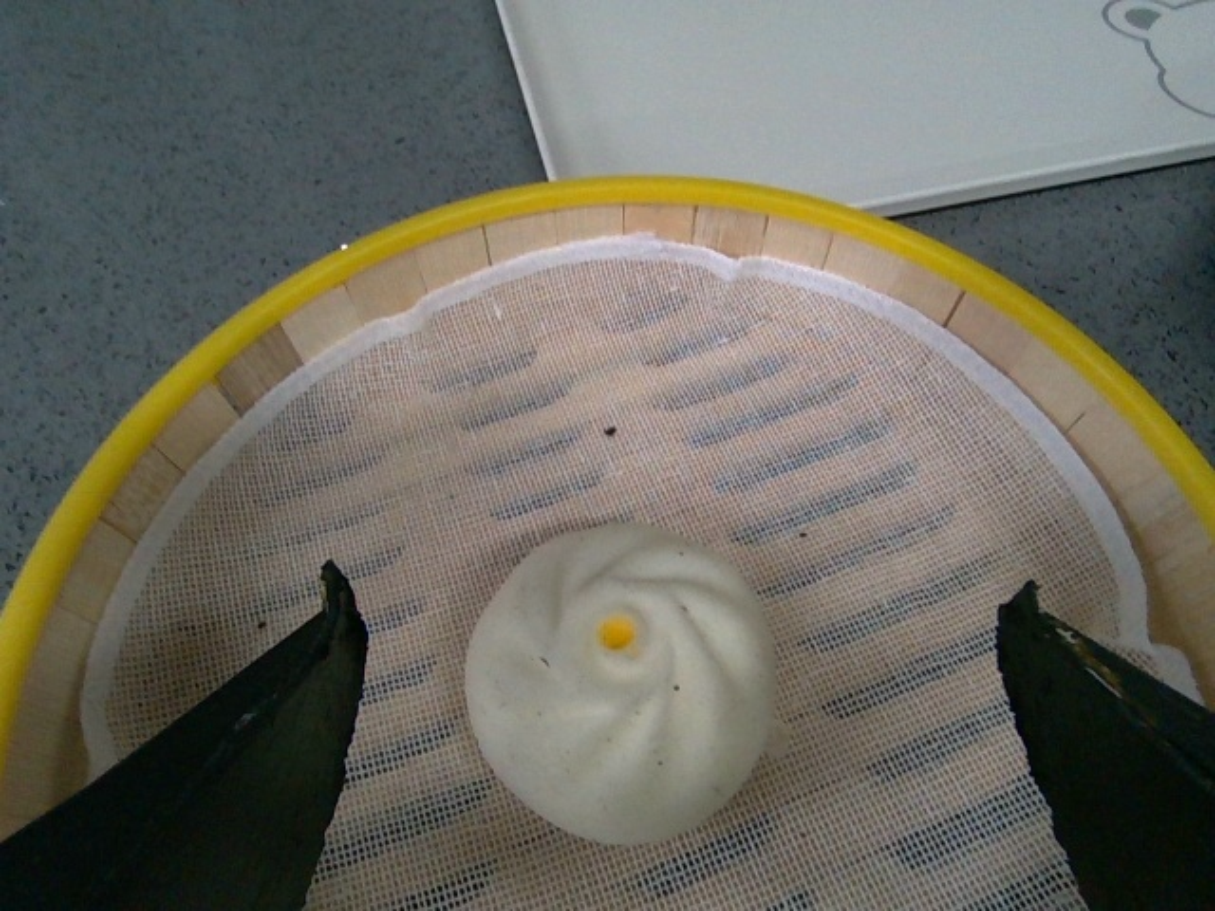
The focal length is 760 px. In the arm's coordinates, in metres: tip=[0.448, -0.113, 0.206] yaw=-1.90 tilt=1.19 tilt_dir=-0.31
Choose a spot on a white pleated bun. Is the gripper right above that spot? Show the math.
White pleated bun: at (621, 682)
Where the gripper would land: (669, 696)
Error right in the image ≈ -0.007 m
Error up in the image ≈ 0.003 m
Image right, in the arm's axes = (cos(yaw), sin(yaw)) = (cos(-1.90), sin(-1.90)) = (-0.323, -0.946)
Image up, in the arm's axes = (-sin(yaw), cos(yaw)) = (0.946, -0.323)
Move = error right × image right + error up × image up = -0.007 × (-0.323, -0.946) + 0.003 × (0.946, -0.323) = (0.005, 0.006) m
Goal = tip + move = (0.448, -0.113) + (0.005, 0.006) = (0.453, -0.107) m
Length of the move = √(0.005² + 0.006²) = 0.008 m
Lined up (within 0.02 m)? 0.008 < 0.02, so yes
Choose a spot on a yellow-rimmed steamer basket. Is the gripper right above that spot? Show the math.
Yellow-rimmed steamer basket: at (228, 333)
Where the gripper would land: (669, 696)
Error right in the image ≈ -0.090 m
Error up in the image ≈ 0.074 m
Image right, in the arm's axes = (cos(yaw), sin(yaw)) = (cos(-1.90), sin(-1.90)) = (-0.323, -0.946)
Image up, in the arm's axes = (-sin(yaw), cos(yaw)) = (0.946, -0.323)
Move = error right × image right + error up × image up = -0.090 × (-0.323, -0.946) + 0.074 × (0.946, -0.323) = (0.099, 0.061) m
Goal = tip + move = (0.448, -0.113) + (0.099, 0.061) = (0.547, -0.052) m
Length of the move = √(0.099² + 0.061²) = 0.116 m
Lined up (within 0.02 m)? 0.116 ≥ 0.02, so no
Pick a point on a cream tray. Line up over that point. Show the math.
Cream tray: at (855, 93)
Where the gripper would land: (669, 696)
Error right in the image ≈ 0.089 m
Error up in the image ≈ 0.263 m
Image right, in the arm's axes = (cos(yaw), sin(yaw)) = (cos(-1.90), sin(-1.90)) = (-0.323, -0.946)
Image up, in the arm's axes = (-sin(yaw), cos(yaw)) = (0.946, -0.323)
Move = error right × image right + error up × image up = 0.089 × (-0.323, -0.946) + 0.263 × (0.946, -0.323) = (0.220, -0.169) m
Goal = tip + move = (0.448, -0.113) + (0.220, -0.169) = (0.668, -0.282) m
Length of the move = √(0.220² + (-0.169)²) = 0.277 m
Lined up before moving (within 0.02 m)? 0.277 ≥ 0.02, so no
